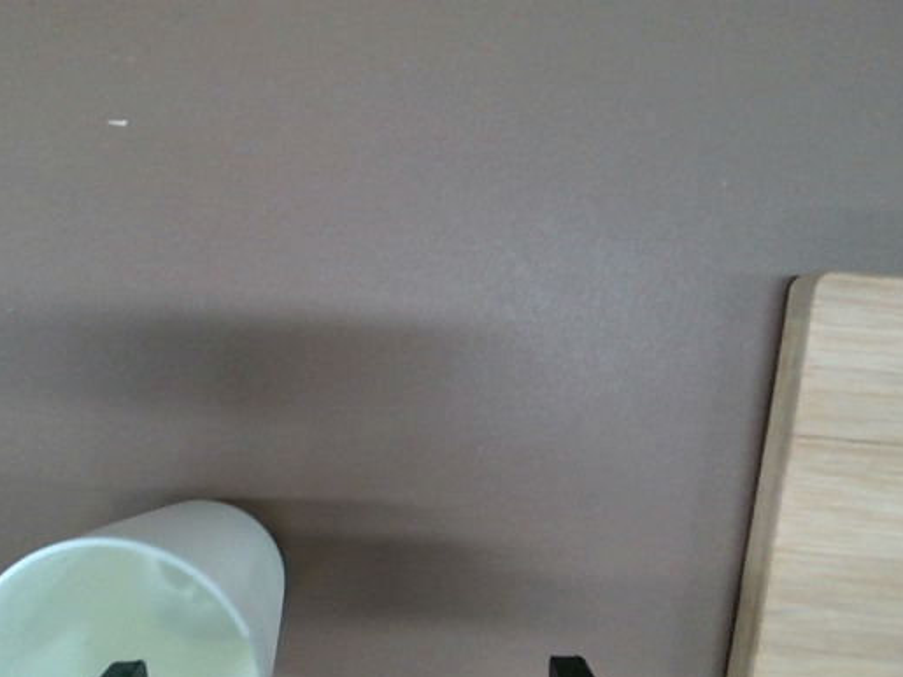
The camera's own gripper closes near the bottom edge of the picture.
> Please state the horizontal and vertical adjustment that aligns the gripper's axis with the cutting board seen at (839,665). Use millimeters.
right 160 millimeters, down 27 millimeters
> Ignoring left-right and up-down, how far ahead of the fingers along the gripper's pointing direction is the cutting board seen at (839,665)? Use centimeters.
about 5.5 centimeters
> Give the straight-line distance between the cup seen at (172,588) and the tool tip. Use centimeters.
about 10.3 centimeters
